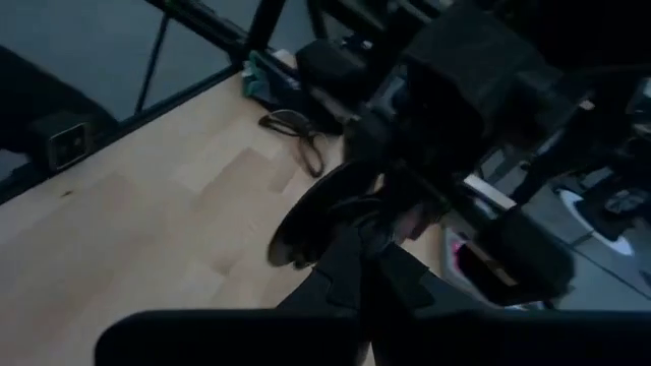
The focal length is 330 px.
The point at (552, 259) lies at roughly 148 mm from the camera.
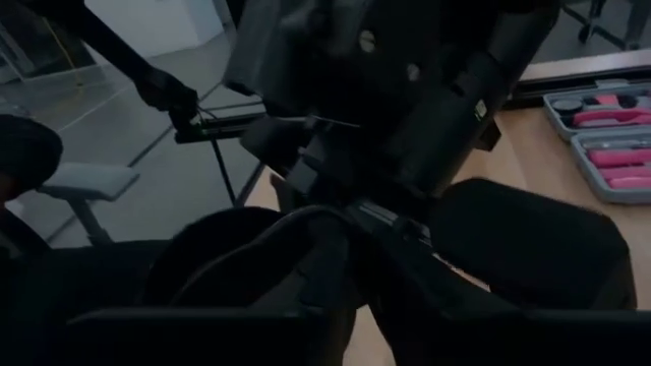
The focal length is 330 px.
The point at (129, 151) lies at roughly 2794 mm from the camera.
